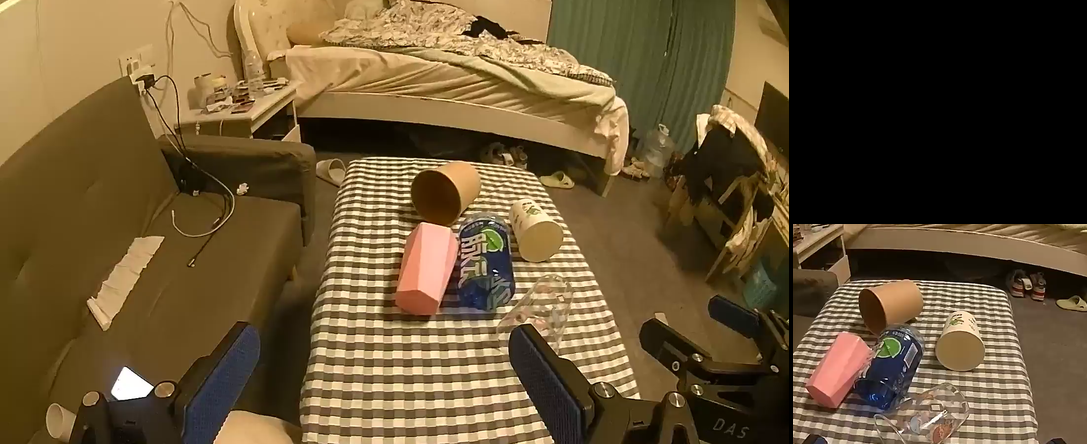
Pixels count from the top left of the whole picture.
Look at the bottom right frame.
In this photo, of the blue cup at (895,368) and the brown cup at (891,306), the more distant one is the brown cup.
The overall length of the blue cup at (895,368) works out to 13.0 cm.
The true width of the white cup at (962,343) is 7.0 cm.
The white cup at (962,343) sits 36.2 cm from the camera.
